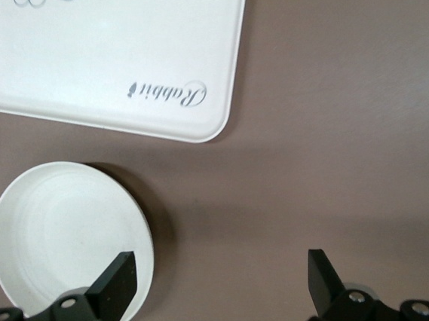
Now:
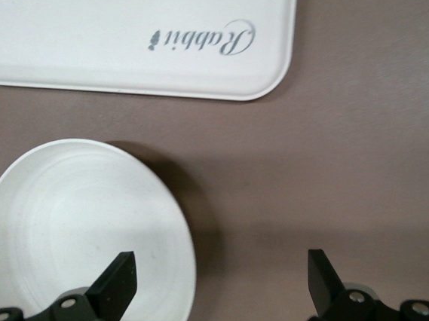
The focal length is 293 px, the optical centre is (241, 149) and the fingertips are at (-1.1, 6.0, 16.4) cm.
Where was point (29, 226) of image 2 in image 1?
[27, 223]
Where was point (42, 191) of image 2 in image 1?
[40, 196]
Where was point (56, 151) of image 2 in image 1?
[51, 169]
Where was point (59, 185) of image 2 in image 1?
[52, 193]
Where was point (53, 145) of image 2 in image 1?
[48, 166]
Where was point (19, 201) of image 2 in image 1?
[21, 203]
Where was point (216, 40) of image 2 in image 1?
[178, 94]
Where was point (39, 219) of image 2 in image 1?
[36, 218]
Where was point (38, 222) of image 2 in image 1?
[34, 221]
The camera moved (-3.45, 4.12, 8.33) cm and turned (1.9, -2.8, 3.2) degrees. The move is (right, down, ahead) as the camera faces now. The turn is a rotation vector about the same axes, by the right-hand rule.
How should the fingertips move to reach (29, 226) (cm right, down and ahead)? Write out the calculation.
In image 1: (27, 223)
Lens distortion: small
With the camera's turn undone = (27, 223) rotated by (-1.9, 2.8, -3.2) degrees = (51, 242)
Shift in x = 51 - 29 = 22 px
Pixels from centre = 51 - 241 = -190 px
Depth = (focal length * move right - pixels from centre * move ahead) / shift = (293 * (-3.45) - (-190) * 8.33) / 22 = (-1010.85 - (-1582.7)) / 22 = 571.85 / 22 = 26.0 cm
Right of the camera: about -19.2 cm
Down from the camera: about 6.9 cm
From the fingertips = (right, down, depth) - fingertips = (-19.2, 6.9, 26.0) - (-1.1, 6.0, 16.4) = (-18.1, 0.9, 9.6) cm
Between the fingers? no
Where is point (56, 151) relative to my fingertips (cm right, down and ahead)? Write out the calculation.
In image 1: (51, 169)
Lens distortion: small
With the camera's turn undone = (51, 169) rotated by (-1.9, 2.8, -3.2) degrees = (72, 188)
Shift in y = 188 - 151 = 37 px
Pixels from centre = 188 - 149 = 39 px
Depth = (focal length * move down - pixels from centre * move ahead) / shift = (293 * 4.12 - 39 * 8.33) / 37 = (1207.16 - 324.87) / 37 = 882.29 / 37 = 23.8 cm
Right of the camera: about -15.2 cm
Down from the camera: about 0.1 cm
From the fingertips = (right, down, depth) - fingertips = (-15.2, 0.1, 23.8) - (-1.1, 6.0, 16.4) = (-14.1, -5.9, 7.4) cm
Between the fingers? no
